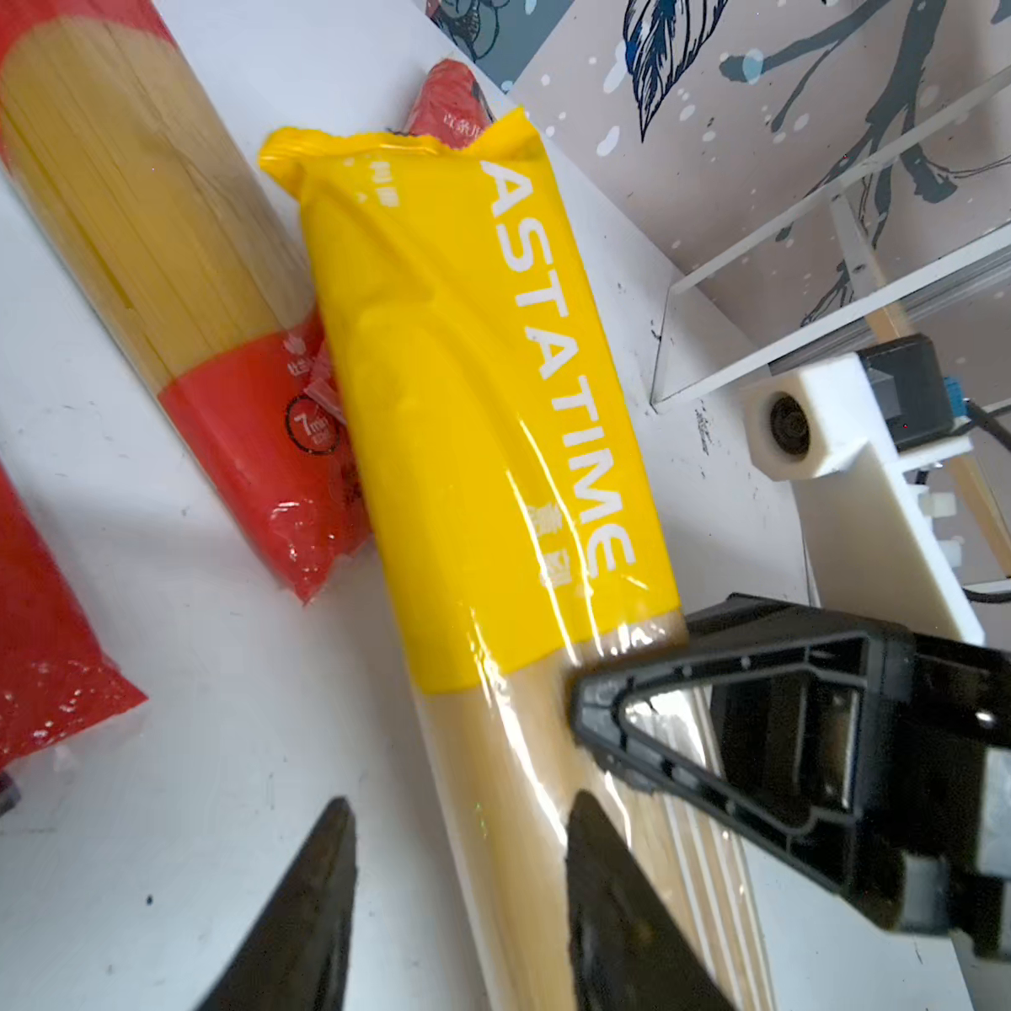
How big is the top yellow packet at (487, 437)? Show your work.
Real size ≈ 15.0 cm
Opposite edges: (398, 135), (552, 653)
Size in pixels = √((552 − 398)² + (653 − 135)²) = 540 px
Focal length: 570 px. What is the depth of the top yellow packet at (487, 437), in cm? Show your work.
Depth = focal length × real size / size in pixels = 570 × 15.0 / 540 = 15.8 cm
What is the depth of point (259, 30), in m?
0.289
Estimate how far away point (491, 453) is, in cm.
15.8
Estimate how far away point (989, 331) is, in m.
0.676
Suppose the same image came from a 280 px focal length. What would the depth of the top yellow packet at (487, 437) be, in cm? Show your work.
Depth = focal length × real size / size in pixels = 280 × 15.0 / 540 = 7.8 cm
